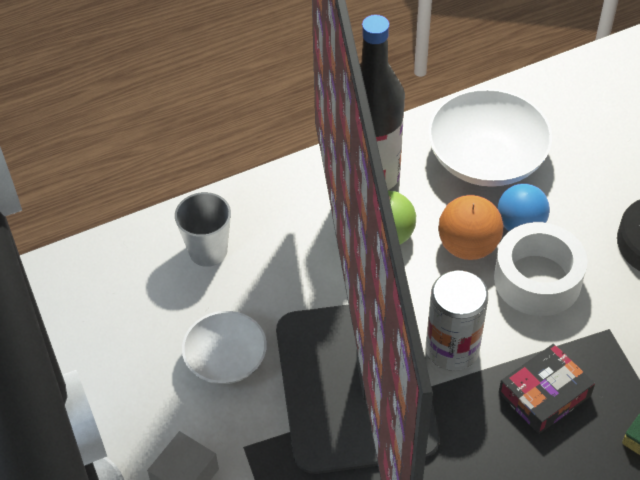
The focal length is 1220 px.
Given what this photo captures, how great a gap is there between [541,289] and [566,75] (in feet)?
1.378

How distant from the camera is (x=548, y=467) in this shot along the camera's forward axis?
1.392 m

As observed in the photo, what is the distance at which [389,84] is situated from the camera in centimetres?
145.9

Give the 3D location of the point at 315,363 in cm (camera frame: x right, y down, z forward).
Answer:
(-0.5, 14.8, 146.8)

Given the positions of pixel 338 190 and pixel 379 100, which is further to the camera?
pixel 379 100

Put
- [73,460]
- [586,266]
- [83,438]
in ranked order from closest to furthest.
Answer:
[73,460]
[83,438]
[586,266]

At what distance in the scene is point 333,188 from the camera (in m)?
1.386

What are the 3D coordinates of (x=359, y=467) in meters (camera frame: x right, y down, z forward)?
(0.045, 0.259, 1.391)

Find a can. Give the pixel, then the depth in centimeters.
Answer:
(456, 320), 138.1 centimeters

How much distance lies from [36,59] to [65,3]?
192 mm

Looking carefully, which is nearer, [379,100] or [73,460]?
[73,460]

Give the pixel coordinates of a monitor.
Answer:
(372, 296)

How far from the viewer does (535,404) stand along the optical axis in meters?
1.407

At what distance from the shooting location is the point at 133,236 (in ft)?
5.260

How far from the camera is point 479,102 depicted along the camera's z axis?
1.694 metres

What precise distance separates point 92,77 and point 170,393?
145.4 centimetres

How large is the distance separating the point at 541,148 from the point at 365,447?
50.2 centimetres

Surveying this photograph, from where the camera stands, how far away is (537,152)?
1.651 meters

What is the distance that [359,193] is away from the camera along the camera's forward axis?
111.9cm
